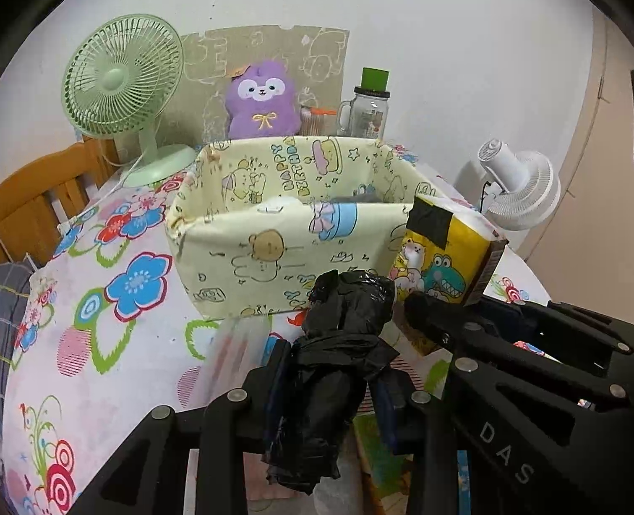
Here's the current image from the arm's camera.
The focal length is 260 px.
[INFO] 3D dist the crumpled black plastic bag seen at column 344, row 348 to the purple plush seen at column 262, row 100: 47.0 centimeters
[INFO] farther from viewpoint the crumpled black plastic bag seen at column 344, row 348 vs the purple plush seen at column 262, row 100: the purple plush
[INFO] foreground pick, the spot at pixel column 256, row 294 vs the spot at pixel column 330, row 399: the spot at pixel column 330, row 399
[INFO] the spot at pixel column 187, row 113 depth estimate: 47.0 centimeters
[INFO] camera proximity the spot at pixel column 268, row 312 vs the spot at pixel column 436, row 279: the spot at pixel column 436, row 279
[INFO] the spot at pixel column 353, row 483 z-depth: 10.5 centimeters
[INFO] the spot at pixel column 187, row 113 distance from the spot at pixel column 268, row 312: 53.2 centimeters
